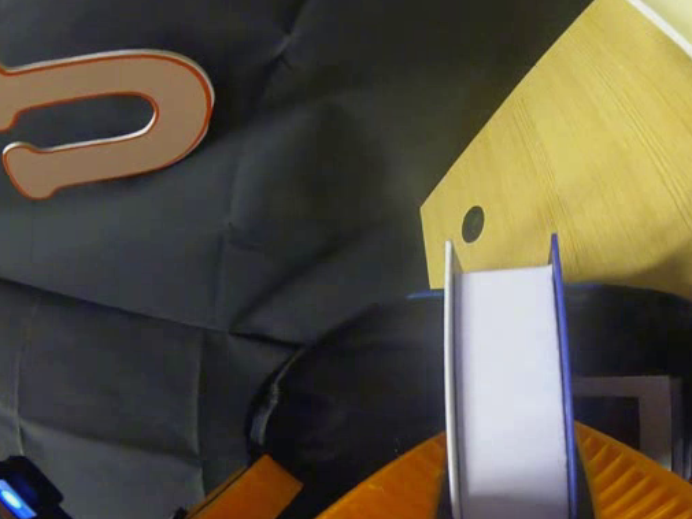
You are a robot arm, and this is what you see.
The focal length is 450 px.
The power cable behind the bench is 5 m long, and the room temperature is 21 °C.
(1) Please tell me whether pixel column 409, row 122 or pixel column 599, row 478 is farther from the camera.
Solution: It would be pixel column 409, row 122.
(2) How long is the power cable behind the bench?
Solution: 5 m
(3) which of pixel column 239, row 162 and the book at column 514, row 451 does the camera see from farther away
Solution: It would be pixel column 239, row 162.
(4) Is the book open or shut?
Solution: Shut
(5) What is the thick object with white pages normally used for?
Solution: Reading
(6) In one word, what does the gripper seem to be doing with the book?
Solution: Holding
